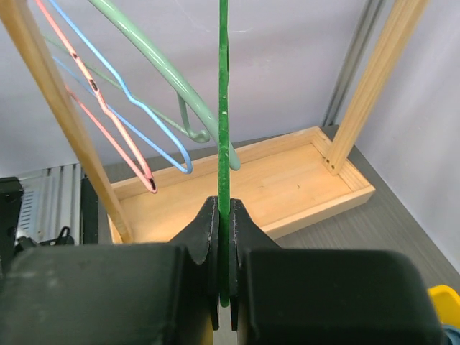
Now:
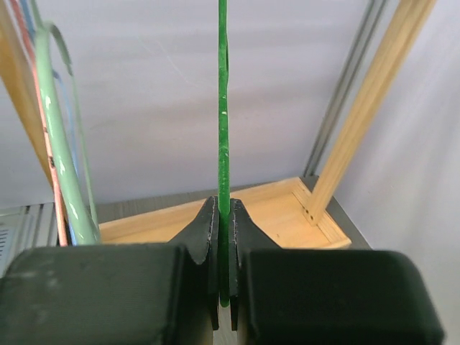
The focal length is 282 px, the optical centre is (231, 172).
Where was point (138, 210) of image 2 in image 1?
[155, 167]
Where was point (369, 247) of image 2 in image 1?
[393, 195]
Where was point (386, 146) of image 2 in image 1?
[415, 85]
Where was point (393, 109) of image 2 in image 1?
[425, 41]
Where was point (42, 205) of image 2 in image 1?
[62, 167]
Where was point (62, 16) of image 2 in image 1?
out of view
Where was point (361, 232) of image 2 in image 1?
[385, 180]
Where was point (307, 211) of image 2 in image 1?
[327, 161]
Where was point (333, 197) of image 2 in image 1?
[355, 146]
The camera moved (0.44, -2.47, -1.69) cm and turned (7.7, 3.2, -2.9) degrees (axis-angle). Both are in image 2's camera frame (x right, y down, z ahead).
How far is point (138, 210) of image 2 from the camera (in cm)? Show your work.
In image 1: (155, 167)
Lens distortion: small
Without the rotation = (155, 167) rotated by (-7.7, -3.2, 2.9) degrees = (137, 201)
Disparity in y = 201 - 210 = -9 px, too small to triangulate
Depth: about 73.2 cm
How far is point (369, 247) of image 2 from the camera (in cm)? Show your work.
In image 1: (393, 195)
Lens distortion: small
Without the rotation = (393, 195) rotated by (-7.7, -3.2, 2.9) degrees = (374, 240)
Disparity in y = 240 - 247 = -7 px, too small to triangulate
Depth: about 72.6 cm
